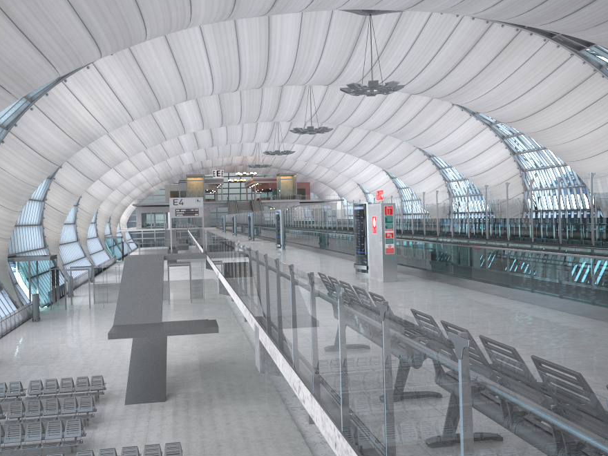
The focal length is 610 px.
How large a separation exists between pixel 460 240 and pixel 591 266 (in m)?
6.91

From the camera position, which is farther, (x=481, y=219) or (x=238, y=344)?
(x=238, y=344)

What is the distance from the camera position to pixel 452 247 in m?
13.4

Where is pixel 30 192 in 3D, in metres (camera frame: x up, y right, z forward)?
(2.49, -19.14, 42.51)

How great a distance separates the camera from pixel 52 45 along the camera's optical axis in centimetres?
2358

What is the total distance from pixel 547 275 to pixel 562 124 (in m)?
42.2

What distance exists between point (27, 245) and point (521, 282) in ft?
164

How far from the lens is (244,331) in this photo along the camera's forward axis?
36.0m

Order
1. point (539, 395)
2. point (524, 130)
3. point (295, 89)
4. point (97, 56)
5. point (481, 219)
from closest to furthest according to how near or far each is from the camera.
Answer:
1. point (539, 395)
2. point (481, 219)
3. point (97, 56)
4. point (524, 130)
5. point (295, 89)

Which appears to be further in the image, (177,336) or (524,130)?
(524,130)

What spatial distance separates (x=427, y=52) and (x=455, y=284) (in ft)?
108

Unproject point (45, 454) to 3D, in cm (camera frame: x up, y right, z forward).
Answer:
(-642, -730, 1732)

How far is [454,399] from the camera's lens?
2562 mm

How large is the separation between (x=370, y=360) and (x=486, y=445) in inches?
55.6

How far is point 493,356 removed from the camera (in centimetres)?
223

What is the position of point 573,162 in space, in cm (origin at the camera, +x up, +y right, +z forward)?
(552, 2253, 5152)

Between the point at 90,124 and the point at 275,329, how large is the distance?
37.1 m

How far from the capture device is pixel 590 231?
36.9 feet

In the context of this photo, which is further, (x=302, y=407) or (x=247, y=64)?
(x=247, y=64)

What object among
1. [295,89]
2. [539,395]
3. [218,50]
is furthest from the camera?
[295,89]

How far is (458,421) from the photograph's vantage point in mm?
2536

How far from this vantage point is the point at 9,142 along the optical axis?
3772 centimetres

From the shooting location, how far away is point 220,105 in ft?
191
